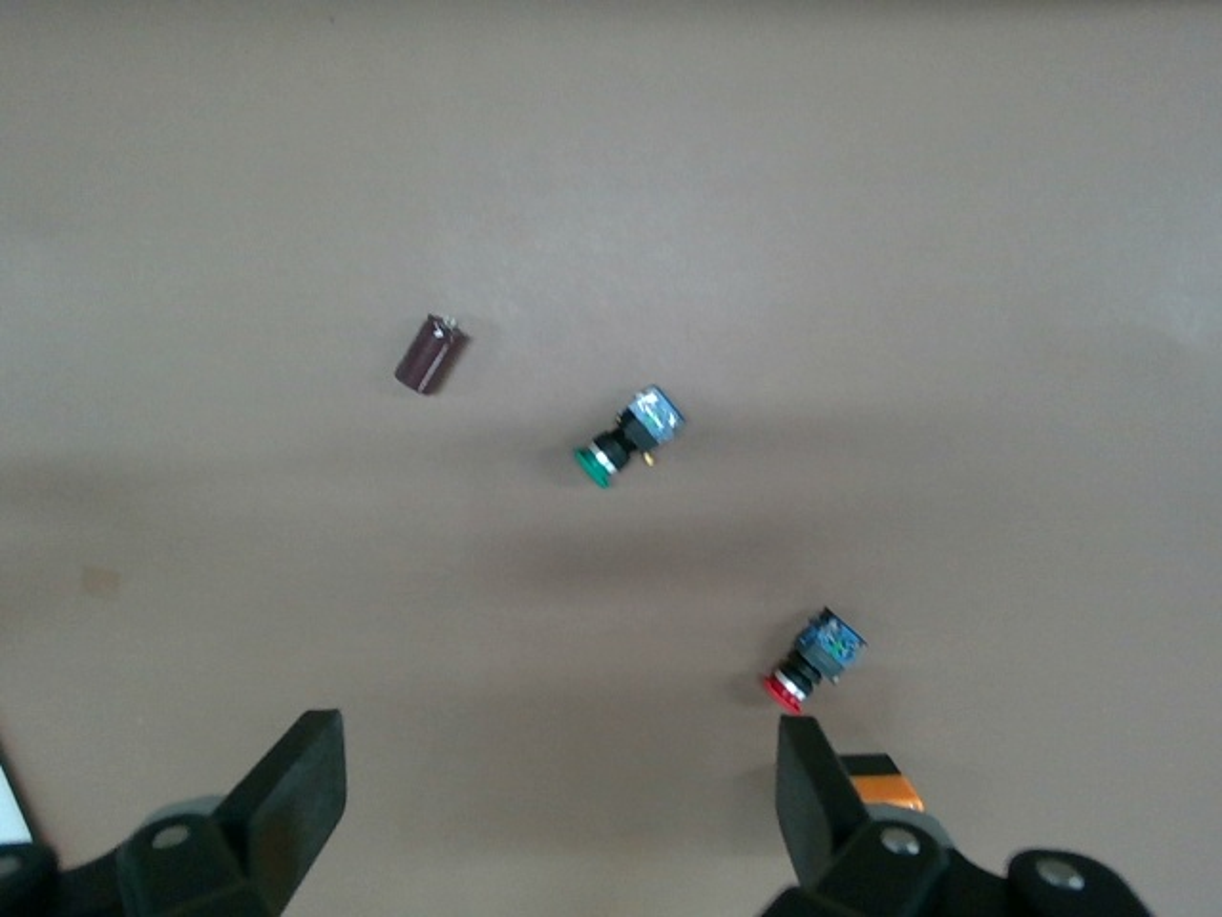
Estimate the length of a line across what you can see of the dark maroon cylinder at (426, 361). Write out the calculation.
Physical size ≈ 5.6 cm
Edges: (410, 388), (452, 320)
Size in the image = sqrt((452 - 410)^2 + (388 - 320)^2) = 80 px
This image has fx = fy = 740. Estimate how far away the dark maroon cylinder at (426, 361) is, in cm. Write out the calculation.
Depth = focal length * physical size / size in the image = 740 * 5.6 / 80 = 51.8 cm
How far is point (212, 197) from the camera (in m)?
0.518
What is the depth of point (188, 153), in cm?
51.4
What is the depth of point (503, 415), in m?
0.545
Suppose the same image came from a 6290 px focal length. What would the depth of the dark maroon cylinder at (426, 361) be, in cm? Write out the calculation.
Depth = focal length * physical size / size in the image = 6290 * 5.6 / 80 = 440.3 cm
